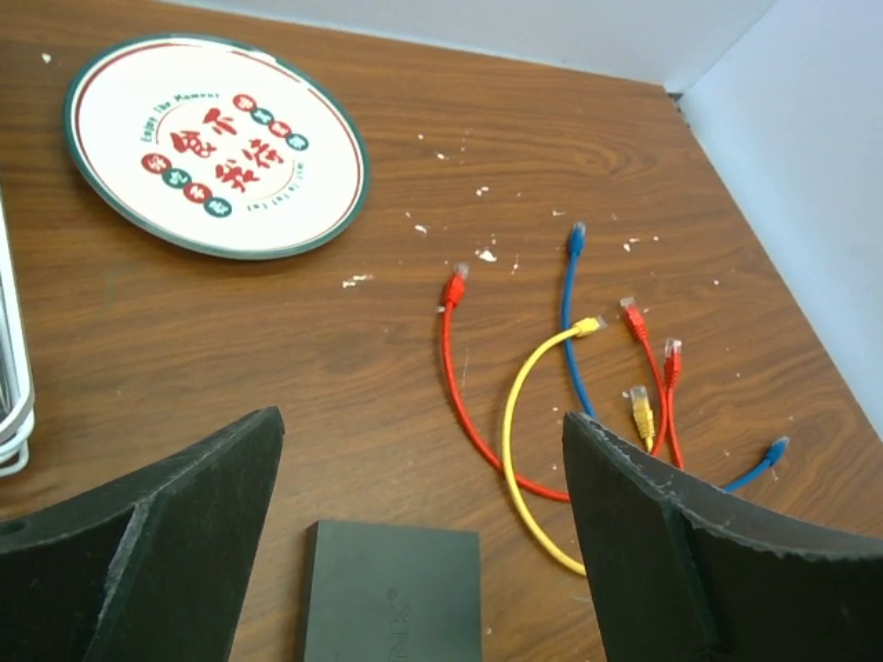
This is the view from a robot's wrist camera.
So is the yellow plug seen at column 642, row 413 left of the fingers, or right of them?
right

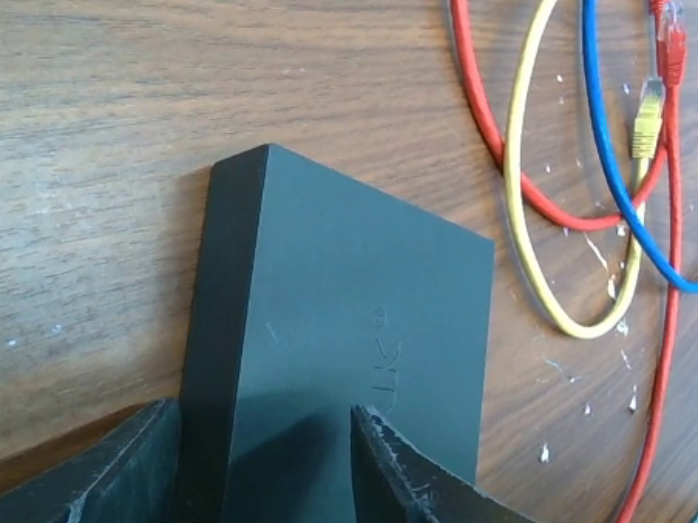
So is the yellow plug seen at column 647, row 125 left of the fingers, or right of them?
right

